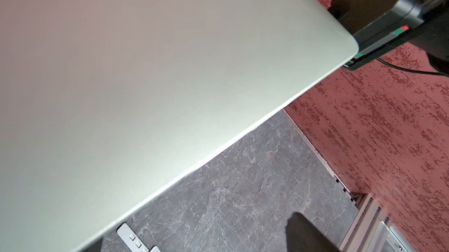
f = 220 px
[request] Operator check: the laptop lid at (x=84, y=56) left or right of TCP? Format: JSON
[reply] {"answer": "left"}
[request] Along the tool's pointing axis, how far past the tip is the laptop lid at (x=84, y=56) in centimeters? Format: JSON
[reply] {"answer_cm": 2.3}
